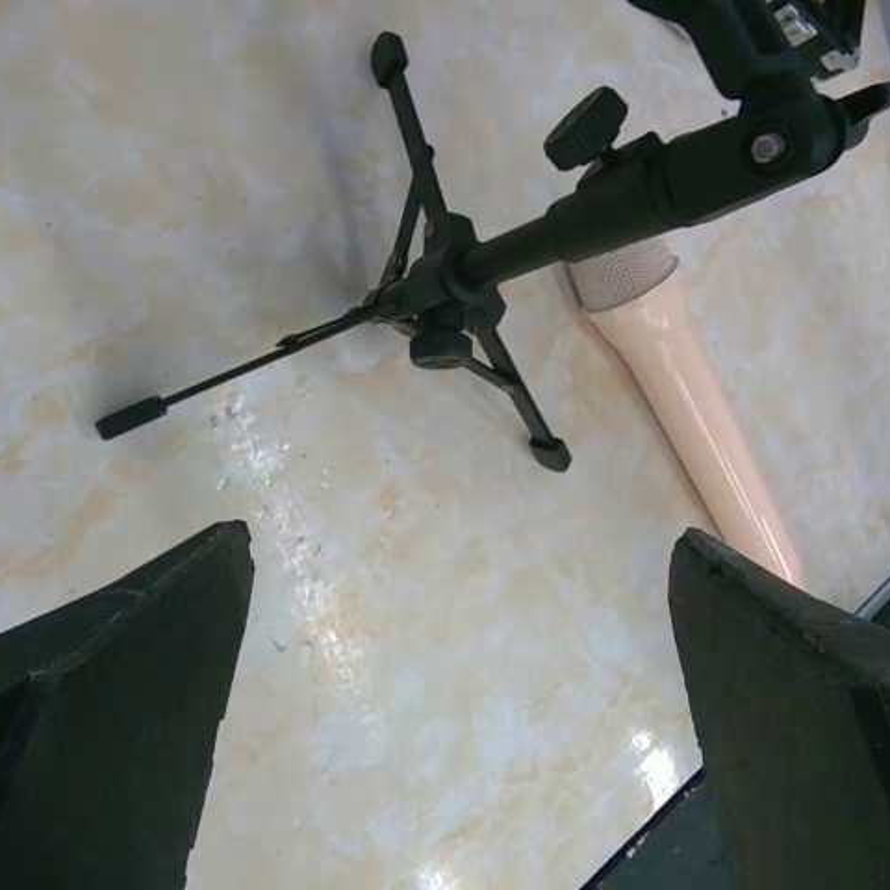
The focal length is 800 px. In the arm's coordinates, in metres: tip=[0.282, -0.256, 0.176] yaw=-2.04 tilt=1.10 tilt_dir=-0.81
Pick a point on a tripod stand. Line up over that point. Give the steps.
Tripod stand: at (661, 186)
Where the gripper would land: (198, 549)
Error right in the picture ≈ 0.054 m
Error up in the picture ≈ 0.083 m
Picture right, in the arm's axes = (cos(yaw), sin(yaw)) = (cos(-2.04), sin(-2.04)) = (-0.452, -0.892)
Picture up, in the arm's axes = (-sin(yaw), cos(yaw)) = (0.892, -0.452)
Move = error right * picture right + error up * picture up = 0.054 * (-0.452, -0.892) + 0.083 * (0.892, -0.452) = (0.050, -0.086) m
New position = tip + move = (0.282, -0.256) + (0.050, -0.086) = (0.332, -0.342) m
Length of the move = sqrt(0.050^2 + (-0.086)^2) = 0.099 m
Lined up before the move (within 0.02 m)? 0.099 >= 0.02, so no
